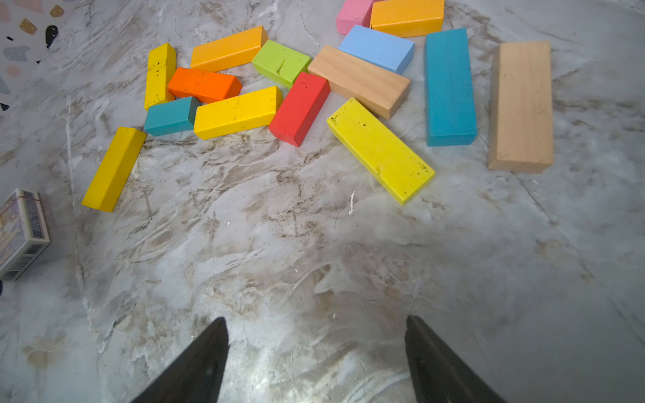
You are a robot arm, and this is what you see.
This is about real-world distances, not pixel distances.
- Find the distance between pixel [130, 34] and pixel [477, 338]. A rough figure will do.
- Somewhere around 54 cm.
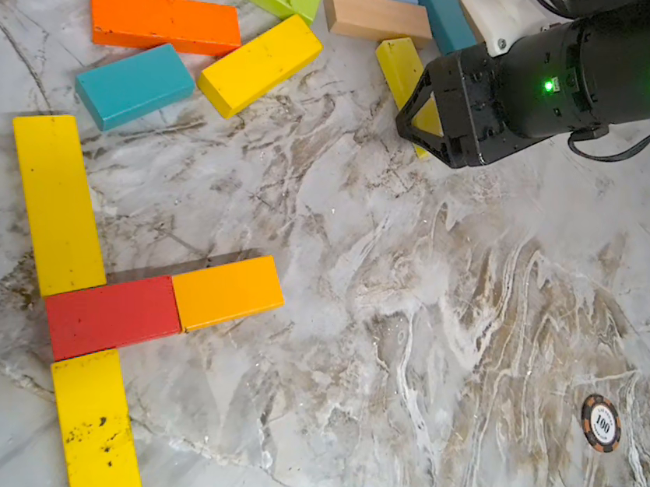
- Find the distance between pixel [11, 432] and pixel [609, 403]. A rough figure will do.
- Somewhere around 41 cm.
